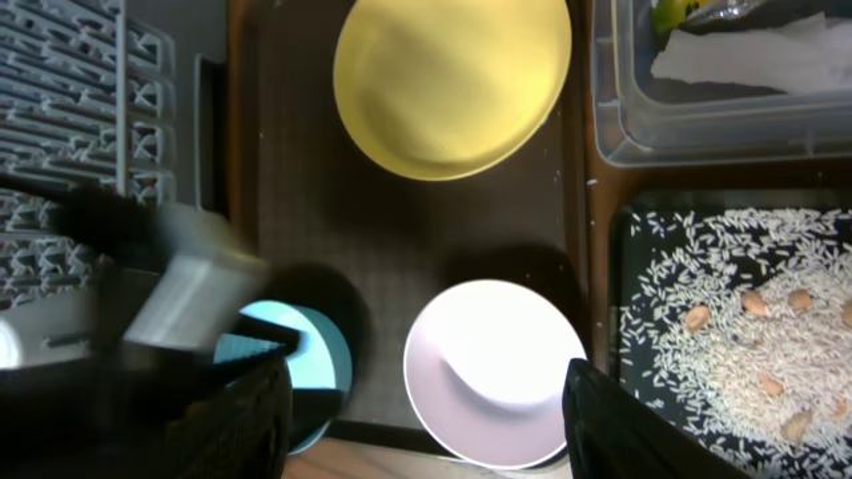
Input: Please check if the fingers are aligned to the yellow plate at (453, 80) within 2 cm. Answer in JSON.
Output: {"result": false}
Input: Does the end effector need a leftward or rightward shift to align with the black tray at (633, 220)? Answer in JSON.
Output: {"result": "right"}
Input: the move, not forward, that aims the claw at the white scrap at (759, 60) (centimetres)? Answer in JSON. Count right and down as positive.
Output: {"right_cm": 19.5, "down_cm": -6.2}
Input: left or right of the gripper, the dark brown tray at (281, 200)? Answer in JSON.
Output: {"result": "left"}
Input: Quick check: fingertips to the white scrap at (759, 60), along the approach axis, how far (centimetres)? Answer in JSON.
Output: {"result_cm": 20.0}
